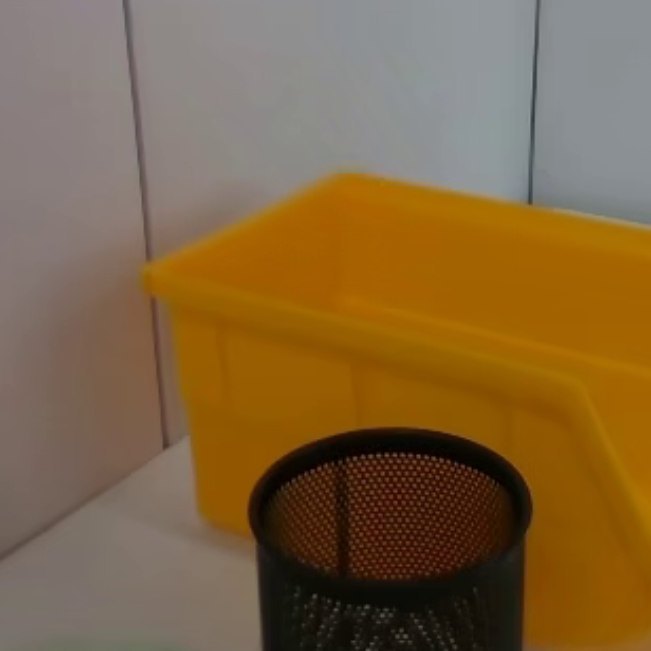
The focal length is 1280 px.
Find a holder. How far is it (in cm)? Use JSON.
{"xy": [392, 603], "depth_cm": 34.1}
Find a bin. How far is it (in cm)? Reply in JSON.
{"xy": [474, 381], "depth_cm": 42.6}
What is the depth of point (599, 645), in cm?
45.7
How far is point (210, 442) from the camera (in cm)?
50.3
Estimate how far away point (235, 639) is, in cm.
47.4
